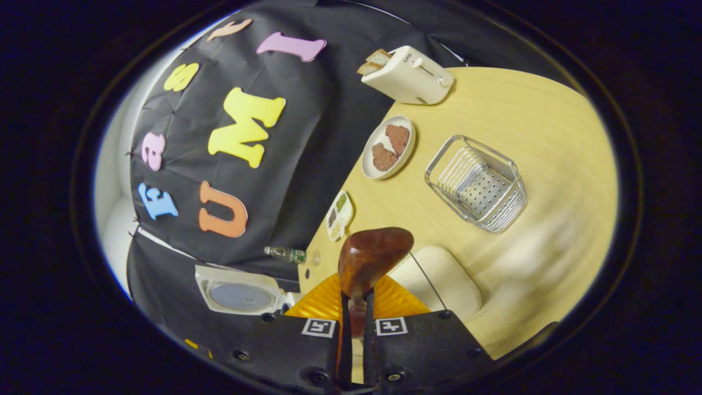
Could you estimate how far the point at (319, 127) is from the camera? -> around 64.0 cm
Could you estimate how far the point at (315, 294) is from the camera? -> around 9.6 cm
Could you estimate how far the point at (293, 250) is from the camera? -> around 61.7 cm
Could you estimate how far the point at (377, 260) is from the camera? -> around 7.2 cm
